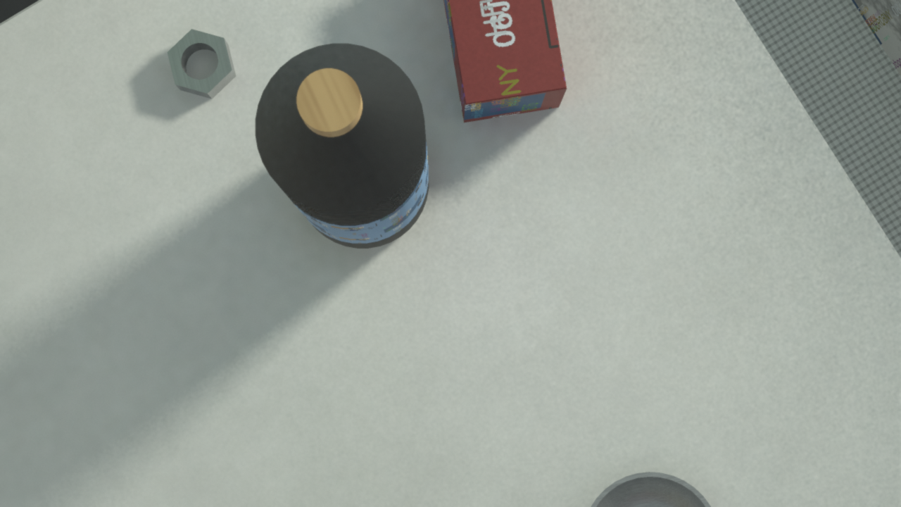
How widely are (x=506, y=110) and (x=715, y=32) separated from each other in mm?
154

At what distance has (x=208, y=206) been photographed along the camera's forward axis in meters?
1.04

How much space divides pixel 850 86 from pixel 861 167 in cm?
9.4

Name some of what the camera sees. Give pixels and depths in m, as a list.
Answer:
- nut [188,48]: 1.032 m

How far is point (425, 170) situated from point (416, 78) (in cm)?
14.9

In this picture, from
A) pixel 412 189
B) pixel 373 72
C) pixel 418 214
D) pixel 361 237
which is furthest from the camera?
pixel 418 214

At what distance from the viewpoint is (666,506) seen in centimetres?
102.0

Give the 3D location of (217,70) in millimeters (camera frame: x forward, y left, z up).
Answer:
(1026, 153, 120)

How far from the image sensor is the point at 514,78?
97.6 cm

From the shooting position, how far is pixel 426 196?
1.03 metres

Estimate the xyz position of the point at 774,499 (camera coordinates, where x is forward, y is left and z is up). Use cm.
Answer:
(102.5, -21.3, -16.1)

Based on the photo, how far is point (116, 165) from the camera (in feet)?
3.42

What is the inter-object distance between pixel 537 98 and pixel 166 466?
1.118 ft

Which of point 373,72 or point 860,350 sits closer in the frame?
point 373,72

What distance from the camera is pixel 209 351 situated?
1031mm

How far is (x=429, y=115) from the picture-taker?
1.04 m

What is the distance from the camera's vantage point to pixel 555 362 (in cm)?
103.2

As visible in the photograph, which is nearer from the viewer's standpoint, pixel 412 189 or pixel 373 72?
pixel 373 72
